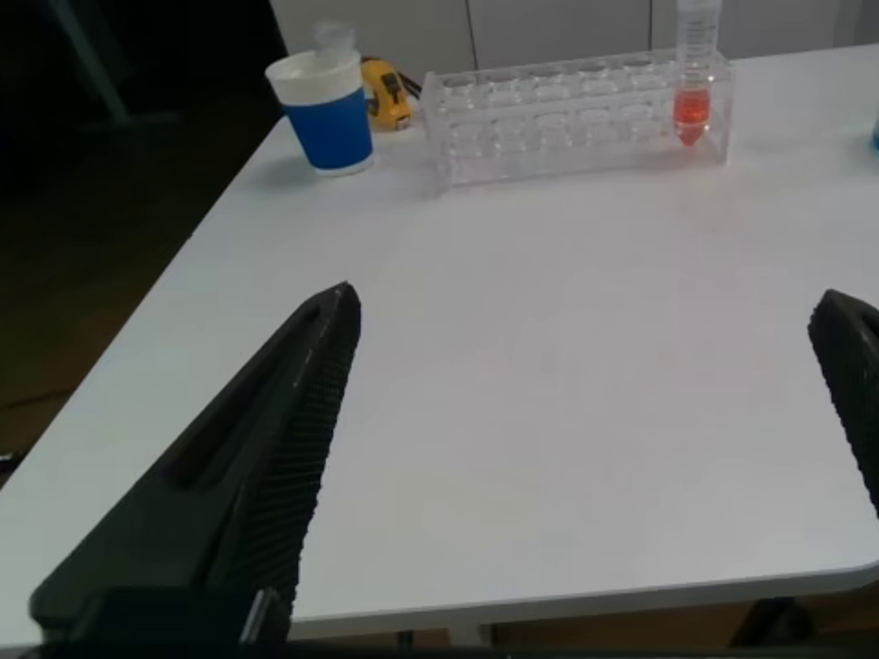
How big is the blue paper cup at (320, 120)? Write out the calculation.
True size ≈ 10.8 cm
Edge pixels: (310, 51), (329, 174)
Apparent size = sqrt((329 - 310)^2 + (174 - 51)^2) = 124 px
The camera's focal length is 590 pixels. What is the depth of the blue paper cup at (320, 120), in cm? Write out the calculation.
Distance = focal length * true size / apparent size = 590 * 10.8 / 124 = 51.4 cm
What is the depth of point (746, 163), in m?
0.47
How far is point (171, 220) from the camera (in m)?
2.16
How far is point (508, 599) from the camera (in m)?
0.23
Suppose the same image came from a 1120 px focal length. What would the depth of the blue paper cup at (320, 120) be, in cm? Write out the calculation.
Distance = focal length * true size / apparent size = 1120 * 10.8 / 124 = 97.5 cm
